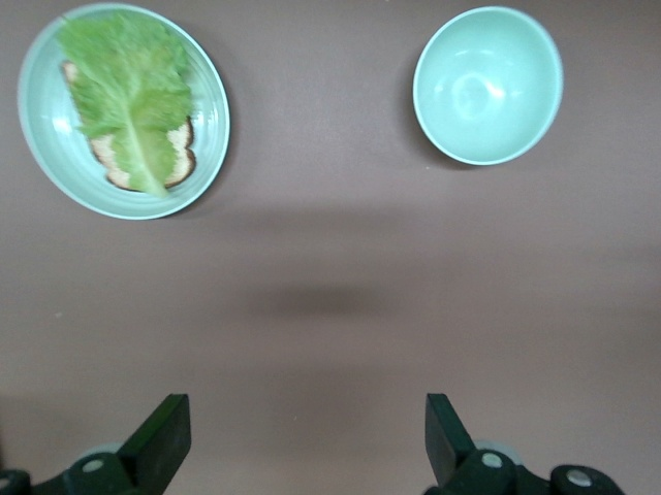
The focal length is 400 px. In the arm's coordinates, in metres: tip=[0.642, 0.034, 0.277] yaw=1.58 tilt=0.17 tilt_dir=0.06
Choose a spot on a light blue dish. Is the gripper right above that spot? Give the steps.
Light blue dish: pixel (488, 81)
Spot straight below the gripper: (322, 243)
Gap right in the image ≈ 0.170 m
Gap up in the image ≈ 0.163 m
Image right, in the arm's axes = (cos(yaw), sin(yaw)) = (cos(1.58), sin(1.58)) = (-0.009, 1.000)
Image up, in the arm's axes = (-sin(yaw), cos(yaw)) = (-1.000, -0.009)
Move = gap right × image right + gap up × image up = 0.170 × (-0.009, 1.000) + 0.163 × (-1.000, -0.009) = (-0.165, 0.169) m
New position = tip + move = (0.642, 0.034) + (-0.165, 0.169) = (0.477, 0.203) m
Distance to move = √((-0.165)² + 0.169²) = 0.236 m
Lined up (within 0.02 m)? 0.236 ≥ 0.02, so no
